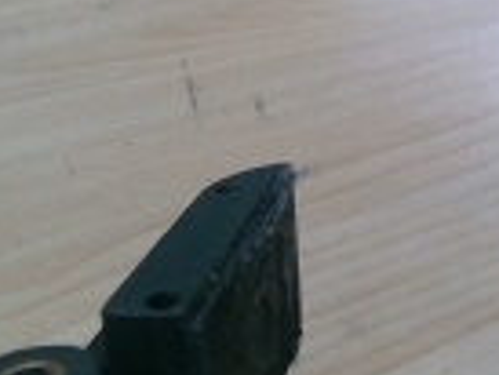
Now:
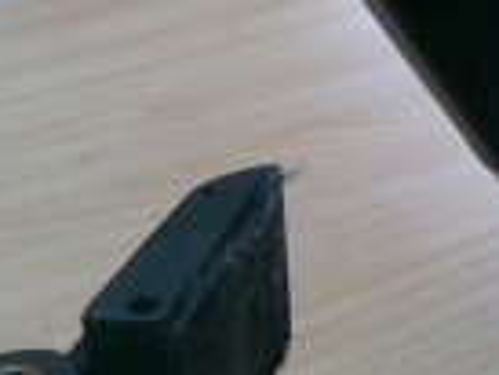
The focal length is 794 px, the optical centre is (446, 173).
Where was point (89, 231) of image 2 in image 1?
[112, 76]
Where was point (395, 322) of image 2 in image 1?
[451, 175]
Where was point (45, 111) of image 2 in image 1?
out of view
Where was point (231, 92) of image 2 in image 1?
out of view
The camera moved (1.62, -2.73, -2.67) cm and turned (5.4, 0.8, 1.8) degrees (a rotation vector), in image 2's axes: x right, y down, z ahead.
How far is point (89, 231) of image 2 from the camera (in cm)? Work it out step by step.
Match in image 1: (112, 76)
Lens distortion: small
Corrected for the turn = (112, 76) rotated by (-5.4, -0.8, -1.8) degrees = (99, 162)
Shift in y = 162 − 231 = -69 px
Pixels from centre = 162 − 173 = -11 px
Depth = (focal length × move down − pixels from centre × move ahead) ÷ shift = (794 × (-2.73) − (-11) × (-2.67)) ÷ (-69) = (-2167.62 − 29.37) ÷ (-69) = -2196.99 ÷ (-69) = 31.8 cm
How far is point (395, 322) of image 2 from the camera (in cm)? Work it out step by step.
Match in image 1: (451, 175)
Lens distortion: small
Corrected for the turn = (451, 175) rotated by (-5.4, -0.8, -1.8) degrees = (441, 250)
Shift in y = 250 − 322 = -72 px
Pixels from centre = 250 − 173 = 77 px
Depth = (focal length × move down − pixels from centre × move ahead) ÷ shift = (794 × (-2.73) − 77 × (-2.67)) ÷ (-72) = (-2167.62 − (-205.59)) ÷ (-72) = -1962.03 ÷ (-72) = 27.3 cm
